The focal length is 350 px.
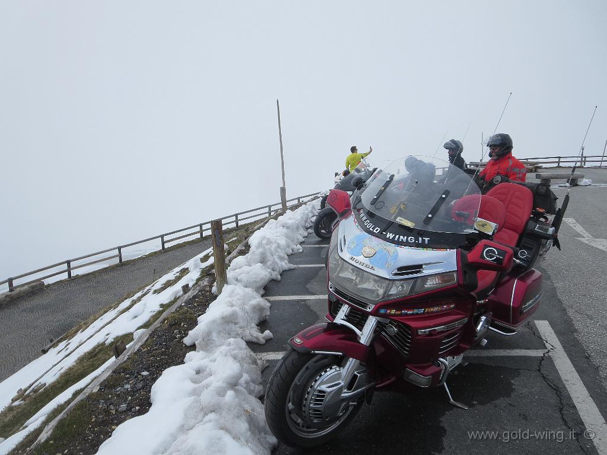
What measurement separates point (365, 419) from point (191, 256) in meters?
15.1

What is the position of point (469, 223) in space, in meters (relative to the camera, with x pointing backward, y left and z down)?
(-2.63, -1.23, -0.03)

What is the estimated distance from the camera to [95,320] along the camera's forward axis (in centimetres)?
1009

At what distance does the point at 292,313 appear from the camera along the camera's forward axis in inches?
195

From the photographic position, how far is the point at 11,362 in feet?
31.6

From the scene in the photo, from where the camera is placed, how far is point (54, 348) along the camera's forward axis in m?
9.70

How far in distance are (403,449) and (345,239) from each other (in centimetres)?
159

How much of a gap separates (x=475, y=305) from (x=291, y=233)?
20.2 feet

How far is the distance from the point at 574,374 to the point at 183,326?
4244 mm

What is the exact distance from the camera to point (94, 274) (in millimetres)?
16203

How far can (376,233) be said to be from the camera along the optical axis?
264cm

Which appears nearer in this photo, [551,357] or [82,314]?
[551,357]

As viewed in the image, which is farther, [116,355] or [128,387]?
[116,355]

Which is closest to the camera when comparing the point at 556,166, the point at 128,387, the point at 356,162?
the point at 128,387

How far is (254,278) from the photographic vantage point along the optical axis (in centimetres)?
561

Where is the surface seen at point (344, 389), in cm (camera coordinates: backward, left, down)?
(-237, -27, 109)

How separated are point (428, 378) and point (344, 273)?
3.11ft

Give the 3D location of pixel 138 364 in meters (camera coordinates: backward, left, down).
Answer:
(-3.77, 1.76, 1.46)

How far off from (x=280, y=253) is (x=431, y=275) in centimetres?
495

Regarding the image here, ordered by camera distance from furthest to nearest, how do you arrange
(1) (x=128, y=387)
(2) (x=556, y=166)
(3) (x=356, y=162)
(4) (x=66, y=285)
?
(2) (x=556, y=166), (4) (x=66, y=285), (3) (x=356, y=162), (1) (x=128, y=387)

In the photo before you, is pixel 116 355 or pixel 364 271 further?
pixel 116 355

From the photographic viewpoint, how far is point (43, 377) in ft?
23.0

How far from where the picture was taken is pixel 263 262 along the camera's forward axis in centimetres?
643
